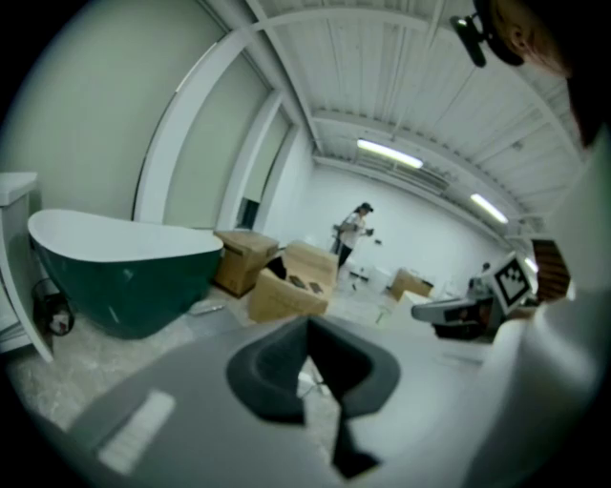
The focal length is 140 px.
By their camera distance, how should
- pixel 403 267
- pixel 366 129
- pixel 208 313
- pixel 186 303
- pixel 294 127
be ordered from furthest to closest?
pixel 403 267 → pixel 294 127 → pixel 366 129 → pixel 208 313 → pixel 186 303

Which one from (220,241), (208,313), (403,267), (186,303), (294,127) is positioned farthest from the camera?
(403,267)

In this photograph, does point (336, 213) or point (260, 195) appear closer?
point (260, 195)

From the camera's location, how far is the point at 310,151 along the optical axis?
3.017 metres

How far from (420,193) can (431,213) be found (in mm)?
749

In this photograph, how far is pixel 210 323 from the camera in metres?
0.855

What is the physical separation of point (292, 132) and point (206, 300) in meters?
2.831

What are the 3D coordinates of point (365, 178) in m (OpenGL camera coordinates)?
(1.478, 1.661, -3.319)

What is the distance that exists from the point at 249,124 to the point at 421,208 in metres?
4.051

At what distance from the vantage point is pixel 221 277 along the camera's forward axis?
1.248 meters

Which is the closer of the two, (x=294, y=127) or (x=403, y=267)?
(x=294, y=127)

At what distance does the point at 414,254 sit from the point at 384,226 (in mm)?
1103

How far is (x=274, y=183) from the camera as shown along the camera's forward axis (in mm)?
2373

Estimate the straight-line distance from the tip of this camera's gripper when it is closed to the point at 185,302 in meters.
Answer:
1.163

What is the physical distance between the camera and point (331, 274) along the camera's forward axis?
51.56 inches

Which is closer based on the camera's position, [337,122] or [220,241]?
[220,241]

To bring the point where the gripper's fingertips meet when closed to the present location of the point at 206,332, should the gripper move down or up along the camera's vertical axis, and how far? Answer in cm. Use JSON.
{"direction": "down", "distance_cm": 54.7}

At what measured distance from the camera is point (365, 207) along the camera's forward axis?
2.294m

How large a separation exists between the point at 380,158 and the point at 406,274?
268.6 cm

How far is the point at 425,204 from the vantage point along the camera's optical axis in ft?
9.962

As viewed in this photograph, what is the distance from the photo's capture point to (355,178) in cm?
336.7

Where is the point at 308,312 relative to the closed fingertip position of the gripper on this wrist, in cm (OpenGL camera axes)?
(0.7, -42.7, -84.7)

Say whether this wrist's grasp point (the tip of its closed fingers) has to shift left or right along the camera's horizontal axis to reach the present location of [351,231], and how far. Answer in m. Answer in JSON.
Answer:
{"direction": "right", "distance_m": 0.771}

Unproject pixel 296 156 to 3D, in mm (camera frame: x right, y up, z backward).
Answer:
(-198, 1697, -2538)

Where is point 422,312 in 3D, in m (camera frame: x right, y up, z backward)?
(0.172, -0.102, -0.169)

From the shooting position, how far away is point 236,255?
3.857 feet

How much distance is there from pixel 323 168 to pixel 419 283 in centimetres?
355.6
